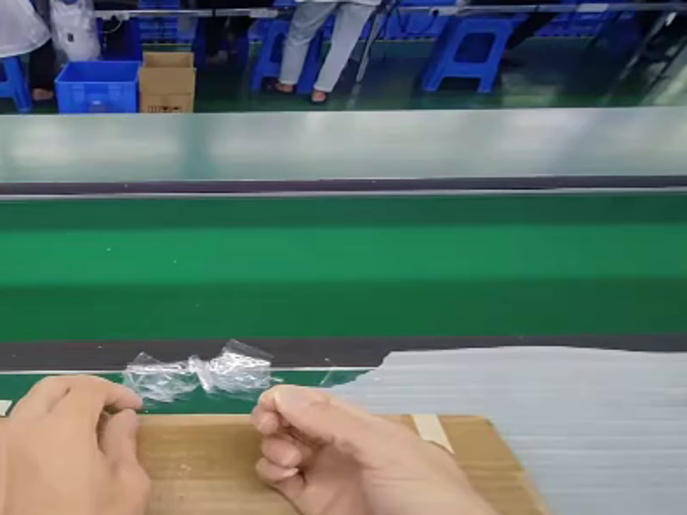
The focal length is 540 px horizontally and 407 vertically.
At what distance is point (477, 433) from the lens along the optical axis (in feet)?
1.210

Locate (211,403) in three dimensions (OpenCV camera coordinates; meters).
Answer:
(-0.081, 0.125, 0.340)

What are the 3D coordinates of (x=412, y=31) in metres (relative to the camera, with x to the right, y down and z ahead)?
(0.394, -2.201, 4.919)

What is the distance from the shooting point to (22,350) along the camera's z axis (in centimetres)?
33.1

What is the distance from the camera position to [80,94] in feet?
8.758

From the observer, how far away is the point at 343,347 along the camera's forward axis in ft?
1.387

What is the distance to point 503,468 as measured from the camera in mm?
347

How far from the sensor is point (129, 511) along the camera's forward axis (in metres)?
0.203

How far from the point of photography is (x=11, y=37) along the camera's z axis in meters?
2.696

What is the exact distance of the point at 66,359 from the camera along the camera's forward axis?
330mm

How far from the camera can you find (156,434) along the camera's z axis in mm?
294
